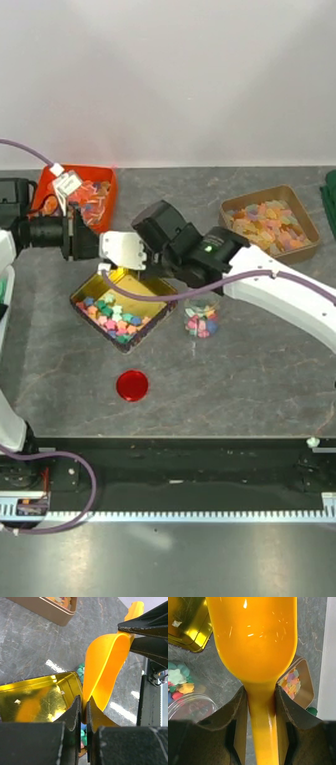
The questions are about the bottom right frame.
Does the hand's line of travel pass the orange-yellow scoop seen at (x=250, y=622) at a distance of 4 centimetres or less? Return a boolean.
false

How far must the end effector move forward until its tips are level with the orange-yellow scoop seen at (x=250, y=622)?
0.018 metres

